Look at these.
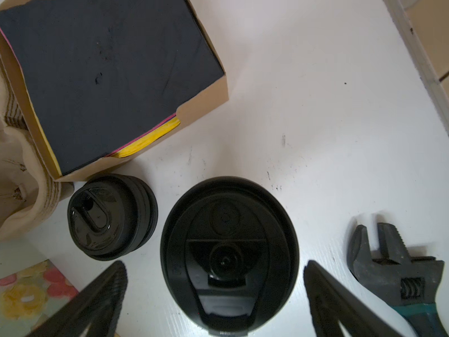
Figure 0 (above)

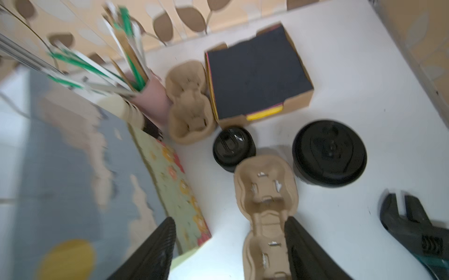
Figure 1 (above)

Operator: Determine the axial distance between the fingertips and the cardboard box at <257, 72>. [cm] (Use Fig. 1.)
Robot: 32.7 cm from the fingertips.
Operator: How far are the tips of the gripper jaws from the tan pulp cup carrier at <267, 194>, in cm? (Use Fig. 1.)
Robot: It's 24.2 cm.
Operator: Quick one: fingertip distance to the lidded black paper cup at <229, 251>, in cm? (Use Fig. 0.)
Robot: 1.6 cm, roughly.
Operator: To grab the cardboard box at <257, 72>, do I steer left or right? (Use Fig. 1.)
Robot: Going by the photo, right.
